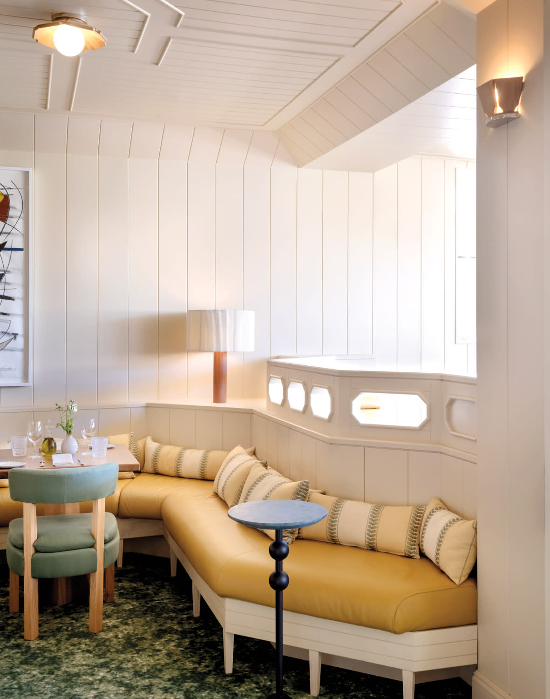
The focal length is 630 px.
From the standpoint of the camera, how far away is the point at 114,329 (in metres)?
4.81

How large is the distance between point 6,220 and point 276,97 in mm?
2103

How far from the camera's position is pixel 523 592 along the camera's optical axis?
2.34 m

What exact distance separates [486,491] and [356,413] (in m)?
0.90

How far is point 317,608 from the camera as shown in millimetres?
2629

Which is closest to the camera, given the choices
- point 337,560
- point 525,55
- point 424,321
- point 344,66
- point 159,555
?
point 525,55

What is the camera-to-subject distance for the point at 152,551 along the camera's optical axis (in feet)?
14.4

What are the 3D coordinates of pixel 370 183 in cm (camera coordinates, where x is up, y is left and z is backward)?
(140, -81, -535)

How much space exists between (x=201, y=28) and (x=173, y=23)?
0.13 m

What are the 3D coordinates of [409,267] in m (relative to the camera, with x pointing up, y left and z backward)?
(0.71, -1.16, -5.46)

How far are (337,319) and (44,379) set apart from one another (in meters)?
2.37

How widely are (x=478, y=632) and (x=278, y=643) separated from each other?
2.75 feet

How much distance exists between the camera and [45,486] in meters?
3.05

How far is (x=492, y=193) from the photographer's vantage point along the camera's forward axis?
252 cm

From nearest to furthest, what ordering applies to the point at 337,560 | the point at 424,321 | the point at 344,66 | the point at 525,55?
the point at 525,55 < the point at 337,560 < the point at 344,66 < the point at 424,321

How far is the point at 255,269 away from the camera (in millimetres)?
5137

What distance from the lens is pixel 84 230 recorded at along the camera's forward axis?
15.5 feet

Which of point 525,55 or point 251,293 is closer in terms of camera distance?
point 525,55

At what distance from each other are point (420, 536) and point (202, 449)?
2142mm

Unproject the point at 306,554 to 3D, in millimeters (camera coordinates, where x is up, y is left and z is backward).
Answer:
(-945, -144, -2918)

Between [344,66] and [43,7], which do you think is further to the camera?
[344,66]

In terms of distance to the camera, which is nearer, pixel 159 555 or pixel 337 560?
pixel 337 560

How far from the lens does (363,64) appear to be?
11.4 feet
